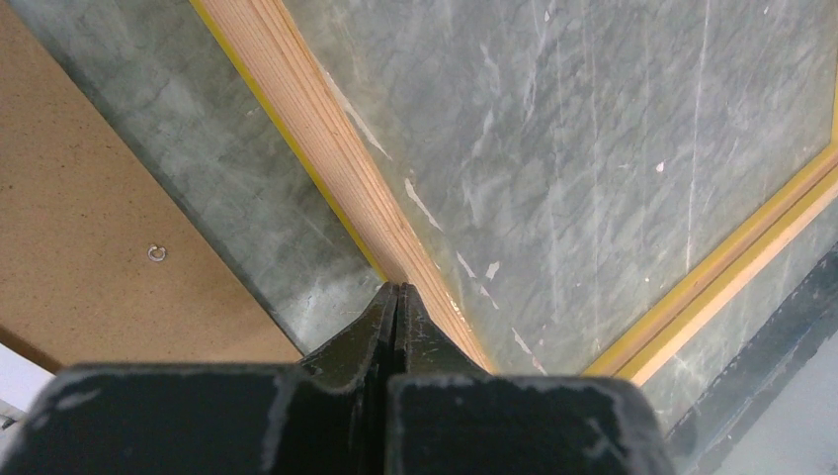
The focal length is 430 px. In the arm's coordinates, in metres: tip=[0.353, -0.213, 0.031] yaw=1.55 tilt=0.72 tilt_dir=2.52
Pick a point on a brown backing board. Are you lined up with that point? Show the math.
Brown backing board: at (97, 304)
Spot straight below the gripper: (384, 275)
Offset right in the picture: about -0.089 m
Offset up in the picture: about 0.006 m, ignoring height (the point only appears below the landing spot because of the viewpoint)
Picture right, in the arm's axes = (cos(yaw), sin(yaw)) = (cos(1.55), sin(1.55)) = (0.021, 1.000)
Picture up, in the arm's axes = (-sin(yaw), cos(yaw)) = (-1.000, 0.021)
Move = offset right * picture right + offset up * picture up = -0.089 * (0.021, 1.000) + 0.006 * (-1.000, 0.021) = (-0.008, -0.089) m
Goal = tip + move = (0.353, -0.213) + (-0.008, -0.089) = (0.345, -0.302) m
Length of the move = sqrt((-0.008)^2 + (-0.089)^2) = 0.089 m
Lined up (within 0.02 m)? 0.089 >= 0.02, so no
